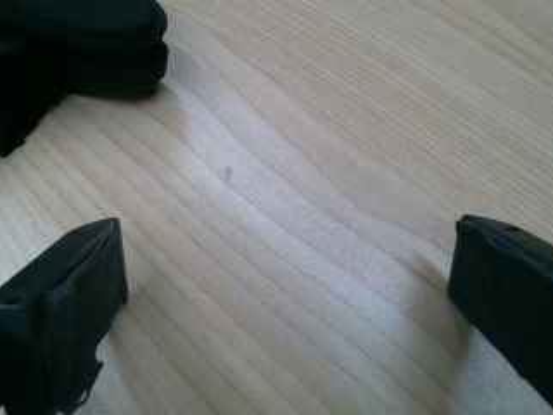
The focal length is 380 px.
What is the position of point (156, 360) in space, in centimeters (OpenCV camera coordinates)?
(-3.0, 3.8, 9.0)

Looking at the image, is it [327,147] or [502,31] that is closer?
[327,147]

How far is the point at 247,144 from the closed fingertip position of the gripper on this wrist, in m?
0.031

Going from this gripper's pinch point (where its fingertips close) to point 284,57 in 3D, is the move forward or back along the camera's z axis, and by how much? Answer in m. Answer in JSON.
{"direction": "forward", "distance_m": 0.029}

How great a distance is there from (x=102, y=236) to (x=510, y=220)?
4.39 inches

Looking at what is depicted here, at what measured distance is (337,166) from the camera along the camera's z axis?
0.120 m

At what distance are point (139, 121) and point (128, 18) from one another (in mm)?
32

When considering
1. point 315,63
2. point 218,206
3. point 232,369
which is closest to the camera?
point 232,369

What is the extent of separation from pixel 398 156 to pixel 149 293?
8.6cm

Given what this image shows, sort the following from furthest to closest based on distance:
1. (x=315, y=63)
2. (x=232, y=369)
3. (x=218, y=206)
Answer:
1. (x=315, y=63)
2. (x=218, y=206)
3. (x=232, y=369)

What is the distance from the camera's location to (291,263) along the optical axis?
104 mm

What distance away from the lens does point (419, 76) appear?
140 millimetres

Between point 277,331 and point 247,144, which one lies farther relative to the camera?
point 247,144

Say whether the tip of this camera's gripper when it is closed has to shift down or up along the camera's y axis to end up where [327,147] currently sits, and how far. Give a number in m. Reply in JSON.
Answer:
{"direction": "up", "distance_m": 0.026}

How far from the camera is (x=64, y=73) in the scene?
121mm

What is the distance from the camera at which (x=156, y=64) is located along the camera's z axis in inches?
4.76

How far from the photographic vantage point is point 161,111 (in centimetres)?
12.7

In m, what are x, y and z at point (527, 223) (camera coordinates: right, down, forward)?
(0.074, 0.005, 0.114)

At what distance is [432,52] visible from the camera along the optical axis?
5.79 inches

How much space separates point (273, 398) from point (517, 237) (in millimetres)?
63

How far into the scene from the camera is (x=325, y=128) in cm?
12.7

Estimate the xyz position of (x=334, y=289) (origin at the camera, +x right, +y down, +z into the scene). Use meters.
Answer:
(0.015, 0.022, 0.102)

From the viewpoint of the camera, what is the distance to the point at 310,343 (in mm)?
95

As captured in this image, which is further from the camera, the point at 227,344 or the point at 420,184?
the point at 420,184

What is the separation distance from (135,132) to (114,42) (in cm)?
2.8

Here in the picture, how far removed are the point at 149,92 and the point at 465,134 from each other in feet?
0.359

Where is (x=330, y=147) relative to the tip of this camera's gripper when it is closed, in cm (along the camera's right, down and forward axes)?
(1.6, -2.6, 1.1)
